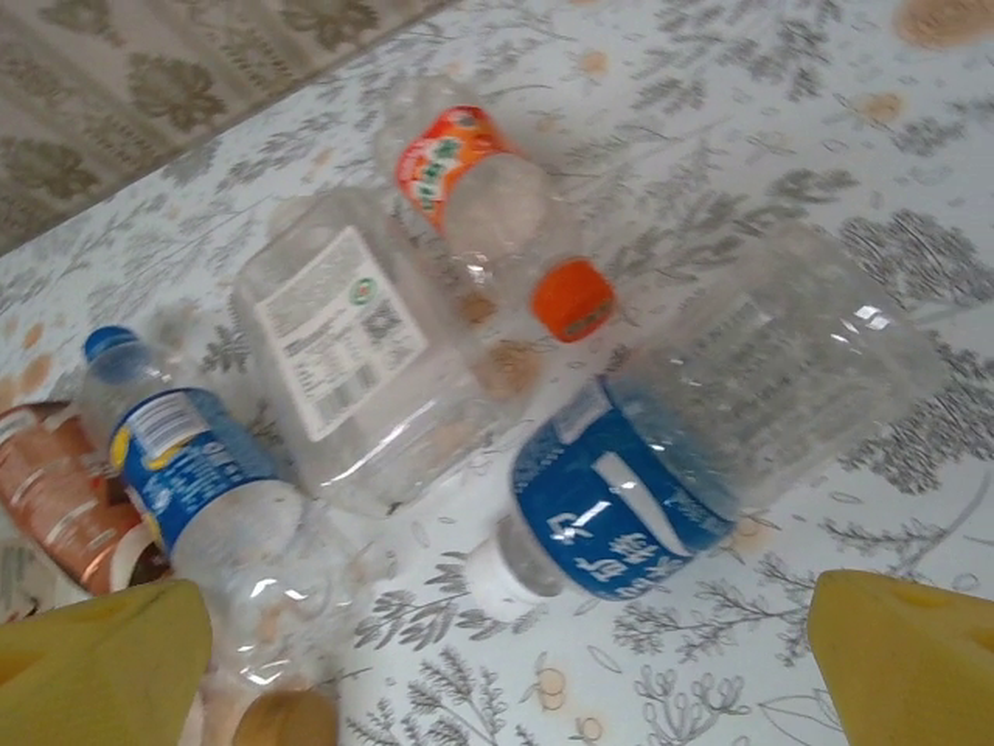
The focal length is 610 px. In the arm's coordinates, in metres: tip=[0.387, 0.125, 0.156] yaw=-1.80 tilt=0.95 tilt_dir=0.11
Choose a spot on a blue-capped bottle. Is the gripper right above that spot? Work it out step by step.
Blue-capped bottle: at (277, 575)
Where the gripper would land: (676, 628)
Offset right in the image ≈ -0.132 m
Offset up in the image ≈ 0.020 m
Image right, in the arm's axes = (cos(yaw), sin(yaw)) = (cos(-1.80), sin(-1.80)) = (-0.227, -0.974)
Image up, in the arm's axes = (-sin(yaw), cos(yaw)) = (0.974, -0.227)
Move = offset right × image right + offset up × image up = -0.132 × (-0.227, -0.974) + 0.020 × (0.974, -0.227) = (0.049, 0.124) m
New position = tip + move = (0.387, 0.125) + (0.049, 0.124) = (0.436, 0.249) m
Length of the move = √(0.049² + 0.124²) = 0.133 m
Lined up (within 0.02 m)? 0.133 ≥ 0.02, so no
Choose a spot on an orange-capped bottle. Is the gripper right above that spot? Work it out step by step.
Orange-capped bottle: at (505, 224)
Where the gripper would land: (676, 628)
Offset right in the image ≈ -0.036 m
Offset up in the image ≈ 0.145 m
Image right, in the arm's axes = (cos(yaw), sin(yaw)) = (cos(-1.80), sin(-1.80)) = (-0.227, -0.974)
Image up, in the arm's axes = (-sin(yaw), cos(yaw)) = (0.974, -0.227)
Move = offset right × image right + offset up × image up = -0.036 × (-0.227, -0.974) + 0.145 × (0.974, -0.227) = (0.149, 0.002) m
New position = tip + move = (0.387, 0.125) + (0.149, 0.002) = (0.536, 0.127) m
Length of the move = √(0.149² + 0.002²) = 0.149 m
Lined up (within 0.02 m)? 0.149 ≥ 0.02, so no
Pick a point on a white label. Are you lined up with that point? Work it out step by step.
White label: at (344, 334)
Where the gripper would land: (676, 628)
Offset right in the image ≈ -0.111 m
Offset up in the image ≈ 0.114 m
Image right, in the arm's axes = (cos(yaw), sin(yaw)) = (cos(-1.80), sin(-1.80)) = (-0.227, -0.974)
Image up, in the arm's axes = (-sin(yaw), cos(yaw)) = (0.974, -0.227)
Move = offset right × image right + offset up × image up = -0.111 × (-0.227, -0.974) + 0.114 × (0.974, -0.227) = (0.136, 0.082) m
New position = tip + move = (0.387, 0.125) + (0.136, 0.082) = (0.523, 0.207) m
Length of the move = √(0.136² + 0.082²) = 0.159 m
Lined up (within 0.02 m)? 0.159 ≥ 0.02, so no
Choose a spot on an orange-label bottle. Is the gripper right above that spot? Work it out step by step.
Orange-label bottle: at (463, 135)
Where the gripper would land: (676, 628)
Offset right in the image ≈ -0.052 m
Offset up in the image ≈ 0.192 m
Image right, in the arm's axes = (cos(yaw), sin(yaw)) = (cos(-1.80), sin(-1.80)) = (-0.227, -0.974)
Image up, in the arm's axes = (-sin(yaw), cos(yaw)) = (0.974, -0.227)
Move = offset right × image right + offset up × image up = -0.052 × (-0.227, -0.974) + 0.192 × (0.974, -0.227) = (0.199, 0.007) m
New position = tip + move = (0.387, 0.125) + (0.199, 0.007) = (0.586, 0.132) m
Length of the move = √(0.199² + 0.007²) = 0.199 m
Lined up (within 0.02 m)? 0.199 ≥ 0.02, so no
